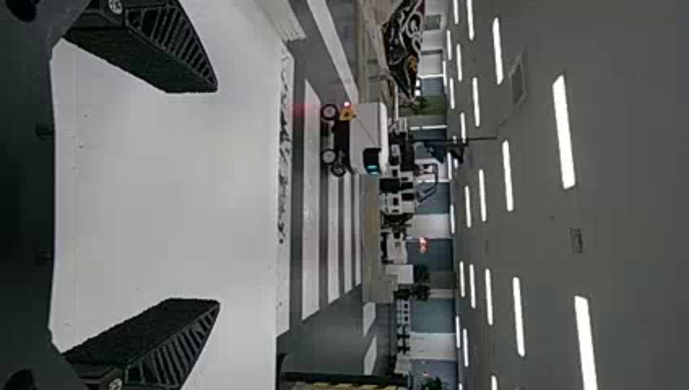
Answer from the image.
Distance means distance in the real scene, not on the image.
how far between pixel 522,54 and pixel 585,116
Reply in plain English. Roughly 2.27 m in a straight line.
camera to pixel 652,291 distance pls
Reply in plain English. It's 2.57 m away.
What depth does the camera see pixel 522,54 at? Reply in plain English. Looks like 5.30 m.
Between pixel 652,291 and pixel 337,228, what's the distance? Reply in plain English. Estimated: 3.09 m.
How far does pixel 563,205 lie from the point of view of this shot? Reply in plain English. Maybe 4.07 m.
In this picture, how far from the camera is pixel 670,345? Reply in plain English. The depth is 2.42 m.
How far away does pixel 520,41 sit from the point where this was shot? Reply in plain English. Approximately 5.37 m.
